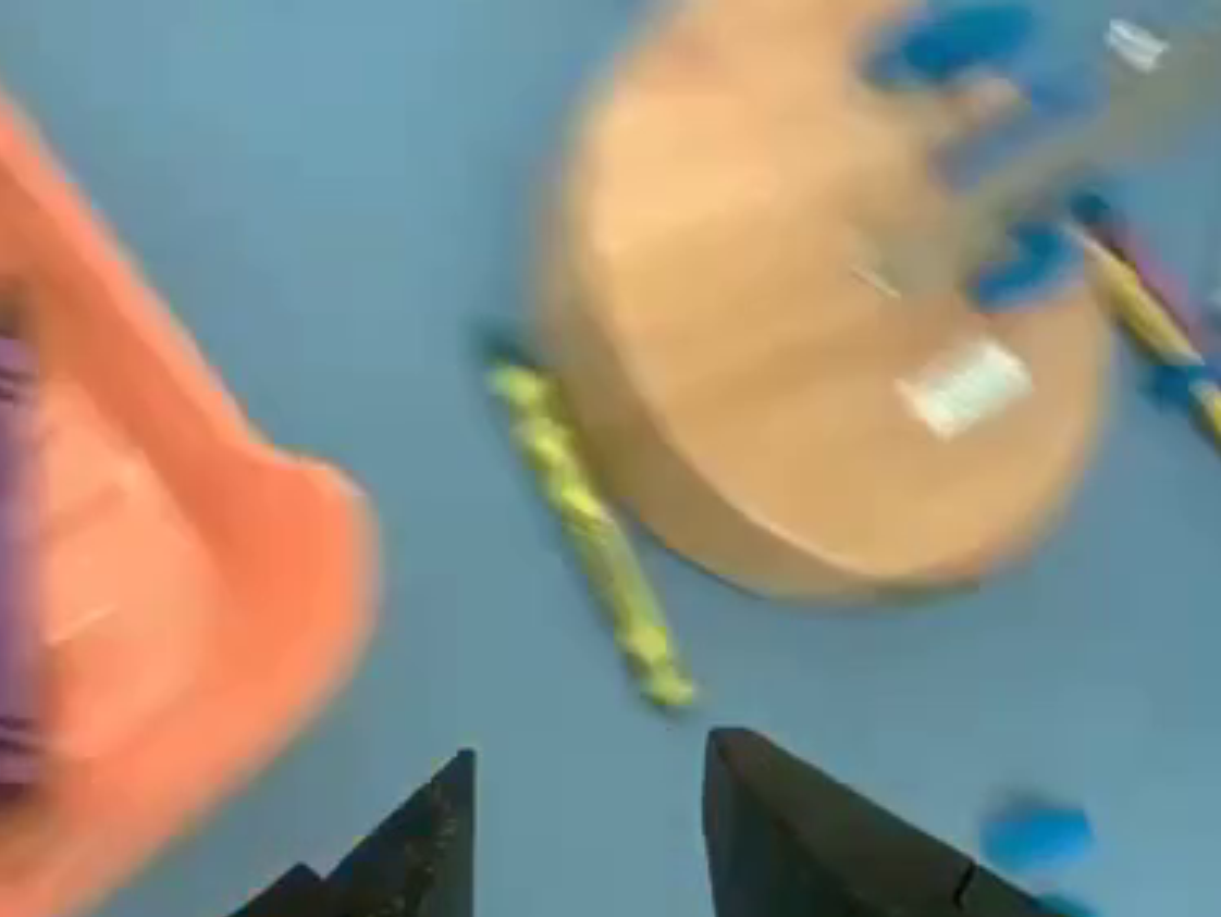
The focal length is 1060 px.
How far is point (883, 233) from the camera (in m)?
0.231
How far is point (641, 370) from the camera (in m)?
0.206
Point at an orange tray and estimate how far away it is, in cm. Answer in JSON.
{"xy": [207, 582], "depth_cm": 20.0}
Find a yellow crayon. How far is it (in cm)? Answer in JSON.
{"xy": [621, 585], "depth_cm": 22.7}
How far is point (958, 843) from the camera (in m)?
0.258
